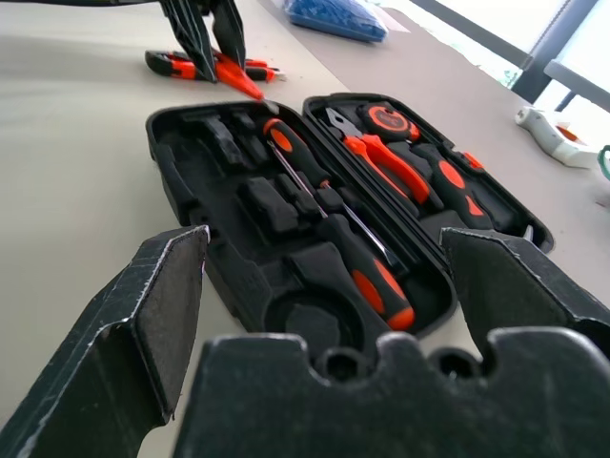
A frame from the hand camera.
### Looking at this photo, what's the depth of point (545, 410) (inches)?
~1.7 inches

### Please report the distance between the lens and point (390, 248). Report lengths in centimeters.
~27.3 centimeters

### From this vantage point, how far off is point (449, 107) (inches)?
~21.2 inches

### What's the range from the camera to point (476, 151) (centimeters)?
~46.7 centimeters

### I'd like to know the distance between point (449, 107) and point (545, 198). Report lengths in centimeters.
~18.7 centimeters

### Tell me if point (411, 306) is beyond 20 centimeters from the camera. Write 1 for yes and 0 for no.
1

